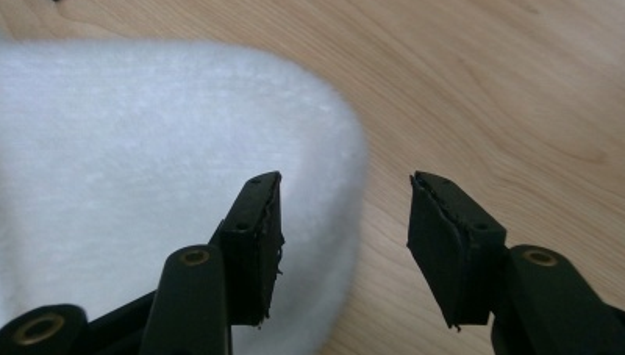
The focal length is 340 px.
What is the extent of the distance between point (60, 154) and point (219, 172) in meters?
0.07

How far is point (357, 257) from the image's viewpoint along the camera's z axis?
0.17 m

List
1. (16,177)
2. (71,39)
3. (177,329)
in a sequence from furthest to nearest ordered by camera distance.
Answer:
(71,39)
(16,177)
(177,329)

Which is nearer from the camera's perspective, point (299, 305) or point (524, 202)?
point (299, 305)

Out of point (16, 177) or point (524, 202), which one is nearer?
point (16, 177)

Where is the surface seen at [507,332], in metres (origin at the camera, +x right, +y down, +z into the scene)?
(0.037, 0.030, 0.064)

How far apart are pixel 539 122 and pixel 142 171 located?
209 millimetres

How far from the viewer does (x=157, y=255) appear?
148mm

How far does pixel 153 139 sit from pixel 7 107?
0.06 m

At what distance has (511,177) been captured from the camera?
0.18 metres

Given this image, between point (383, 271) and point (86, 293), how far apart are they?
13.2cm

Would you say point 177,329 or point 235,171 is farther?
point 235,171

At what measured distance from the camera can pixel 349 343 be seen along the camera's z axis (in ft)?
0.53

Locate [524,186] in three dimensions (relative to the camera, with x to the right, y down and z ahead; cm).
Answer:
(11.4, 0.5, 18.1)

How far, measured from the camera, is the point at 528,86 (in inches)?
7.54

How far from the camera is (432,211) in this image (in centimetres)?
8.5

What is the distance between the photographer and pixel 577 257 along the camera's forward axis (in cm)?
17.6

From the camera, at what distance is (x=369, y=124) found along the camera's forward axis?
0.18 m

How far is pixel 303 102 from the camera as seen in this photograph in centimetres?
16.2

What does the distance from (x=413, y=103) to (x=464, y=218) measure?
123 mm

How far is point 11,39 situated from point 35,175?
3.29 inches

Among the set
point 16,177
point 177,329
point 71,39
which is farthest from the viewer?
point 71,39

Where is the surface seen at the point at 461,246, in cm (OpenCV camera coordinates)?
(3.1, 1.4, 7.0)
